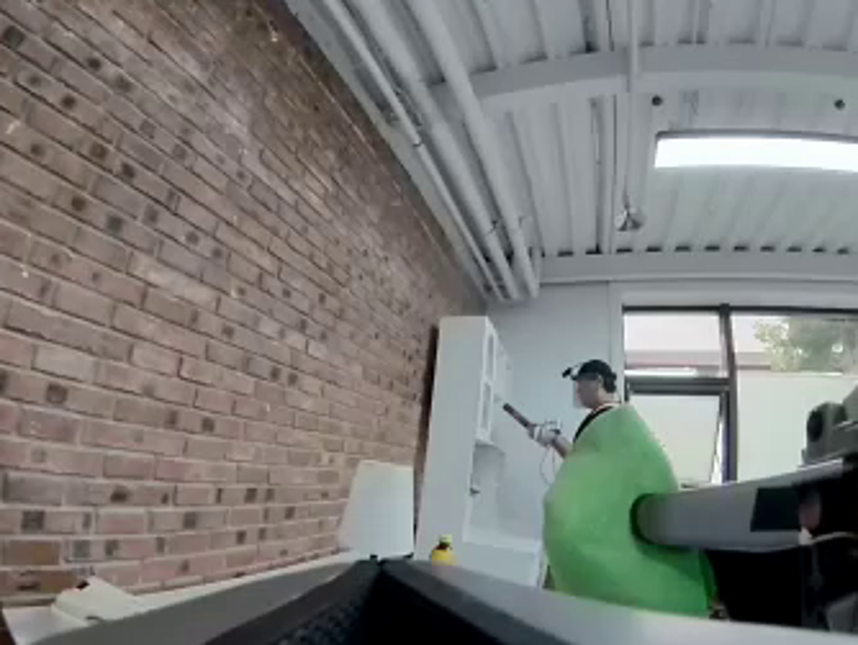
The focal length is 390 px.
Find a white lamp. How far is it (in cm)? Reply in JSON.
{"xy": [376, 525], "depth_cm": 72.6}
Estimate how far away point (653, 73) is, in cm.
122.6
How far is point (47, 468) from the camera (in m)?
0.56
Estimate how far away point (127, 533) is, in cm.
70.3
